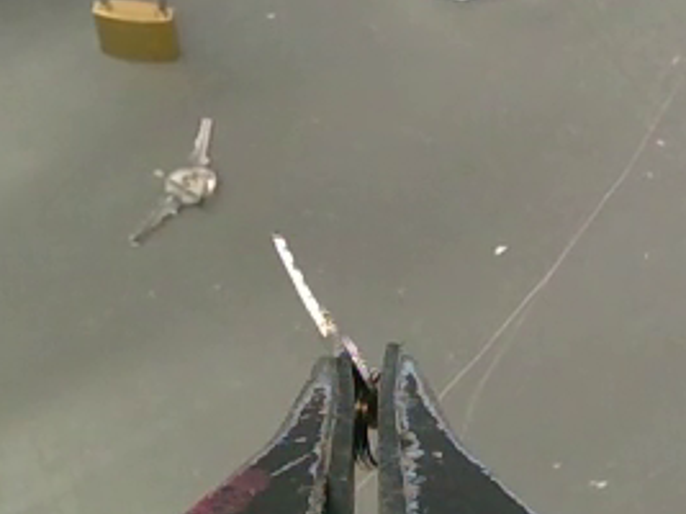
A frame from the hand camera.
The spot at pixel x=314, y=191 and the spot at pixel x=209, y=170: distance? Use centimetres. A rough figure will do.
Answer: 5 cm.
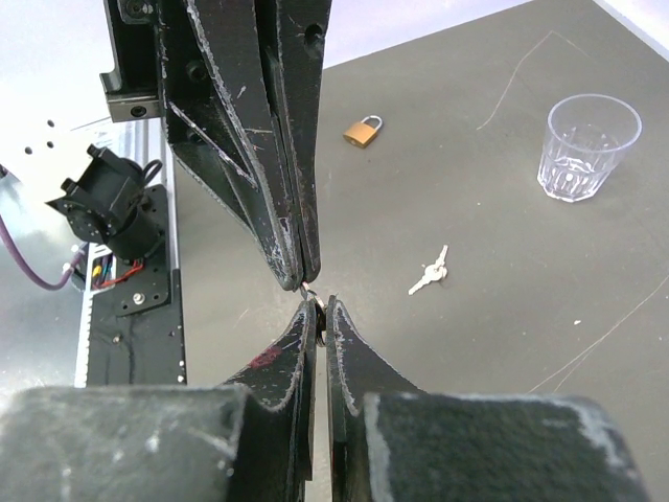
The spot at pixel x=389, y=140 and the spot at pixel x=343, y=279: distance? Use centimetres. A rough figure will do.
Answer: 22 cm.
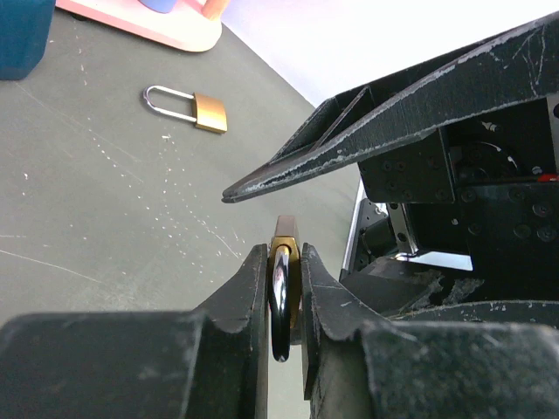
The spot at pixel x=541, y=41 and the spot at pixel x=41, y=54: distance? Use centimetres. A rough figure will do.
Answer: 41 cm.
